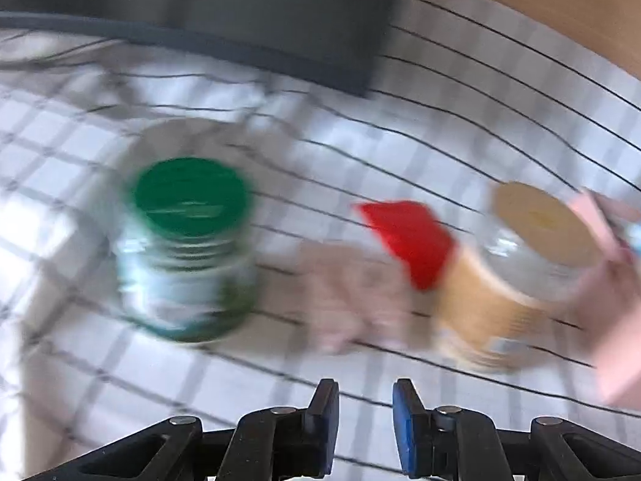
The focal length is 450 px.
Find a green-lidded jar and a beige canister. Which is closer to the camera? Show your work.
Green-lidded jar: at (186, 270), depth: about 18.9 cm
Beige canister: at (523, 262), depth: about 21.6 cm
Comparison: 18.9 < 21.6
Answer: green-lidded jar
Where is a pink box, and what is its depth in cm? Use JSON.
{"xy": [639, 373], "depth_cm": 26.1}
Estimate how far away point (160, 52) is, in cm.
39.6
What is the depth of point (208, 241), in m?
0.19
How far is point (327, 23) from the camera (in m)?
0.29
